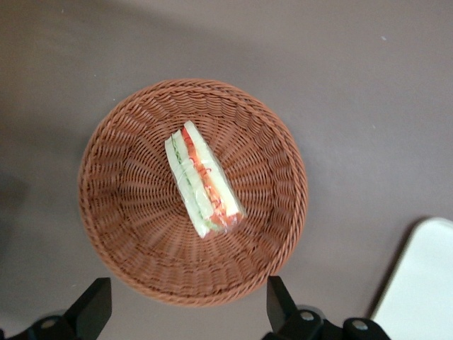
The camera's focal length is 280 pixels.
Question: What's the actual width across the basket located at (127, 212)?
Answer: Maybe 29.2 centimeters.

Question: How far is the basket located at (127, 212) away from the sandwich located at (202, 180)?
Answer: That's roughly 16.4 centimeters.

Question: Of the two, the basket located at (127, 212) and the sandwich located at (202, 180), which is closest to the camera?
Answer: Pretty sure it's the sandwich.

